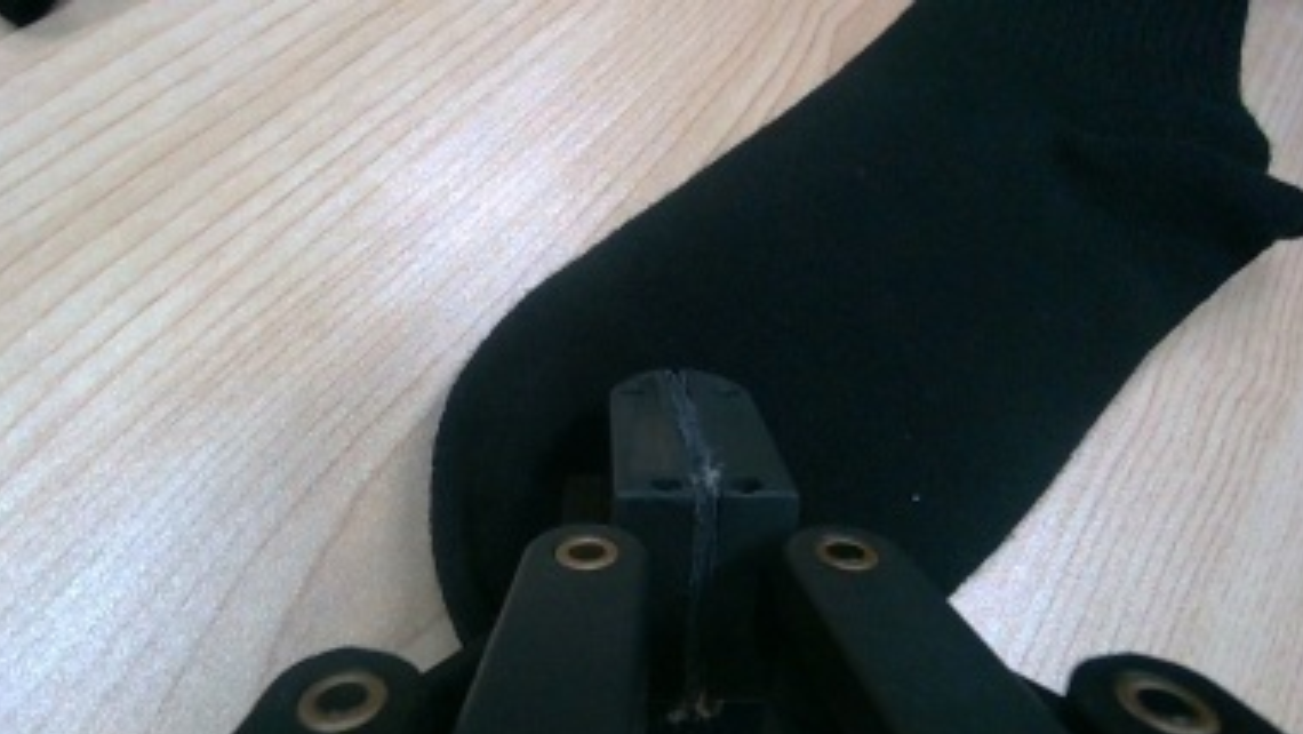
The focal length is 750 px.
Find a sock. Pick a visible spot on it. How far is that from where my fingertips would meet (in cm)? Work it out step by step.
Where the fingertips would meet: at (667, 461), depth ≈ 11.4 cm
Sock: at (927, 265), depth ≈ 13.5 cm
Ahead = object depth - fingertip depth = 13.5 - 11.4 = 2.1 cm
Right of the fingertips ≈ 4.9 cm
Down from the fingertips ≈ -3.4 cm
Total distance = √(ahead² + right² + down²) = √(2.1² + 4.9² + (-3.4)²) = 6.3 cm
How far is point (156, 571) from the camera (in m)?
0.098
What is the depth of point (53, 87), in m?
0.128
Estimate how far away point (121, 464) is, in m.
0.103
